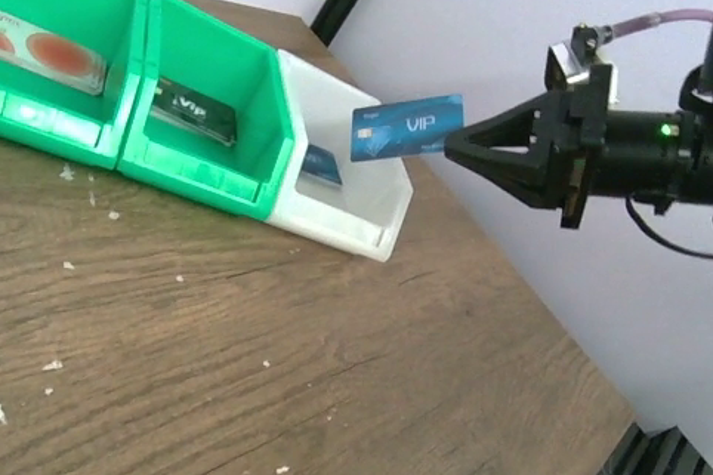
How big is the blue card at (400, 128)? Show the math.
True size ≈ 8.4 cm
Edge pixels: (352, 134), (462, 121)
Size in pixels = √((462 − 352)² + (134 − 121)²) = 111 px
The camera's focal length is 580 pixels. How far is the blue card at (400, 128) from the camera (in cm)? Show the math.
Depth = focal length × true size ÷ size in pixels = 580 × 8.4 ÷ 111 = 43.9 cm
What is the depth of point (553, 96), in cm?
38.5
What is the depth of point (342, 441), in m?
0.400
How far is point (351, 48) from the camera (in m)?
0.872
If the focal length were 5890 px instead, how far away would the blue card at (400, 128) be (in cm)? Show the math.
Depth = focal length × true size ÷ size in pixels = 5890 × 8.4 ÷ 111 = 445.7 cm
